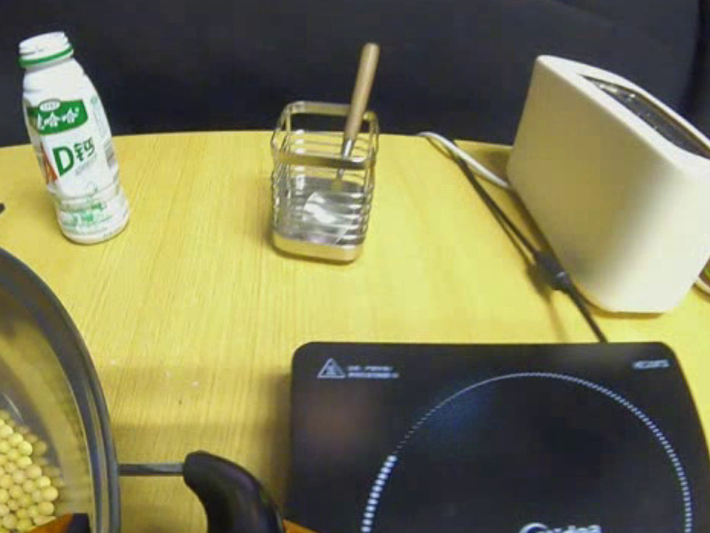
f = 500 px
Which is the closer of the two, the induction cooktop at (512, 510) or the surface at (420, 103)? the induction cooktop at (512, 510)
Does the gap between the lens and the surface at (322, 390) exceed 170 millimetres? yes
